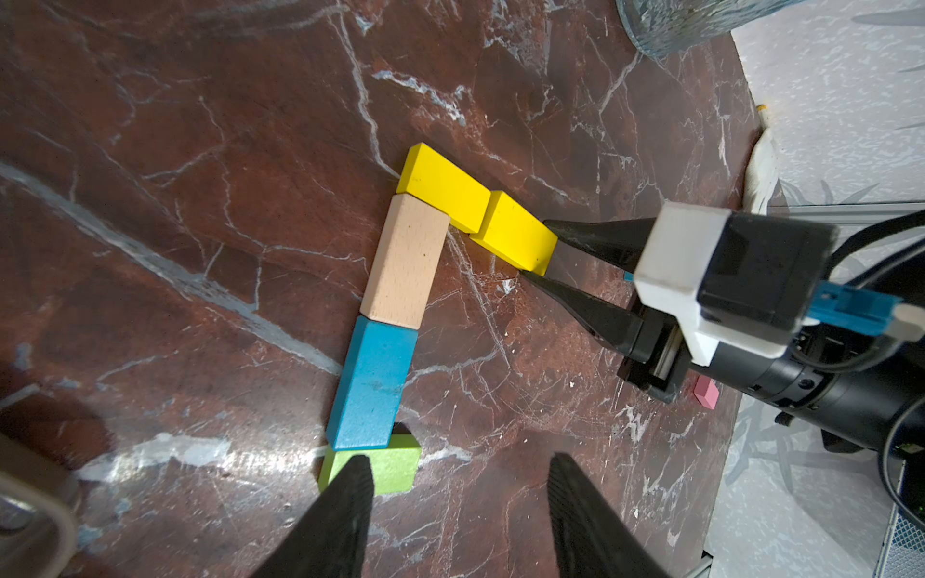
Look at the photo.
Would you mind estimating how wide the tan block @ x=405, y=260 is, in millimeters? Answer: 32 mm
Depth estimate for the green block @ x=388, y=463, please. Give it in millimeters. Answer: 173 mm
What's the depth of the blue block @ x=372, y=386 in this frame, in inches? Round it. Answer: 6 in
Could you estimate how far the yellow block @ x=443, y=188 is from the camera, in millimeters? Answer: 170 mm
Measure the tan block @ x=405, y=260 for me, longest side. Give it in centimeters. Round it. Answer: 6 cm
